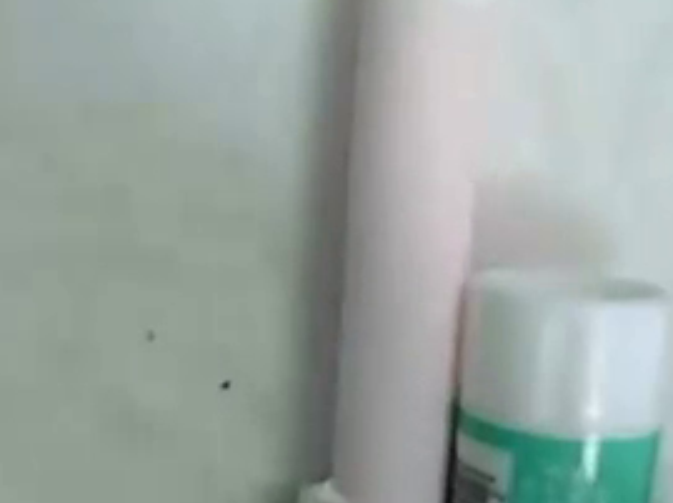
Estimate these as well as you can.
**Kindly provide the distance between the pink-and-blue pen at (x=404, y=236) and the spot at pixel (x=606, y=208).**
2.0 cm

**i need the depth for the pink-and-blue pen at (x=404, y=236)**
11.0 cm

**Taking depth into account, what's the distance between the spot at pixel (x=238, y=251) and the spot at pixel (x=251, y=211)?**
0.4 cm

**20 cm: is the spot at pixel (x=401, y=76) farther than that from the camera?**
no

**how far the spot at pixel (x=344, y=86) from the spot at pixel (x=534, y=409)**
3.6 cm

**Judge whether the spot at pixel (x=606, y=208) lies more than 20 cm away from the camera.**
no

